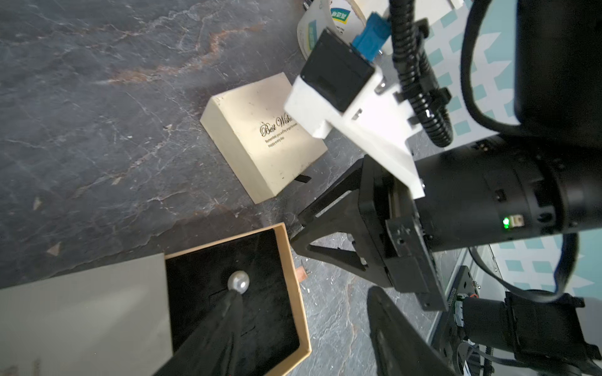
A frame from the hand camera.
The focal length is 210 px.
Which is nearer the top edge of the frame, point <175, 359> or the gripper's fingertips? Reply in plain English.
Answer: The gripper's fingertips are closer to the top edge than point <175, 359>.
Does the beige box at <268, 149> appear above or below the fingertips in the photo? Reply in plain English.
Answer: The beige box at <268, 149> appears above the fingertips in the photo.
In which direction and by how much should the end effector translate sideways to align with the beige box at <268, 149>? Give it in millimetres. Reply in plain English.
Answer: I need to move sideways to line up with the beige box at <268, 149>, and the move is 27 millimetres left.
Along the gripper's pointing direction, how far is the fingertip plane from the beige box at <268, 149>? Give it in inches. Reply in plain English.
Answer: The approach depth from the fingertips to the beige box at <268, 149> is about 3.7 inches.
